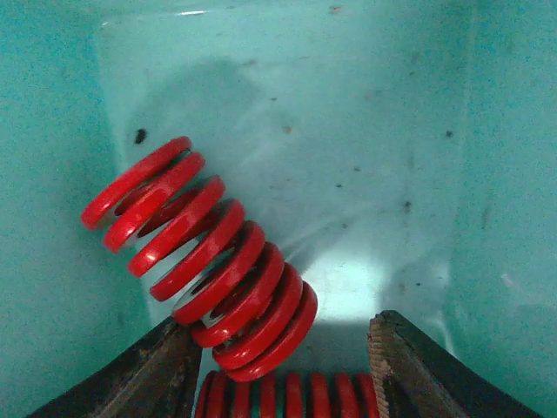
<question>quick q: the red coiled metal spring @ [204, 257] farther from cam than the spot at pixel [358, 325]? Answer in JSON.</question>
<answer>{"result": false}</answer>
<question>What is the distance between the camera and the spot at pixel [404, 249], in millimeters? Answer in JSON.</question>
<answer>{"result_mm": 102}</answer>
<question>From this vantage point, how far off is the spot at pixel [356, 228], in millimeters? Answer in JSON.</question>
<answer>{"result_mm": 99}</answer>
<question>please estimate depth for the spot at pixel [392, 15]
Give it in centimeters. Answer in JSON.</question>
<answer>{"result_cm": 8.1}</answer>
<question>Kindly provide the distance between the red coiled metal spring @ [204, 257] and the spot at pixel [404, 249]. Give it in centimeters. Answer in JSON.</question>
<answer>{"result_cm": 6.1}</answer>
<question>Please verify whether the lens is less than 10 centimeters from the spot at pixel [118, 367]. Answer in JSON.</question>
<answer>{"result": true}</answer>
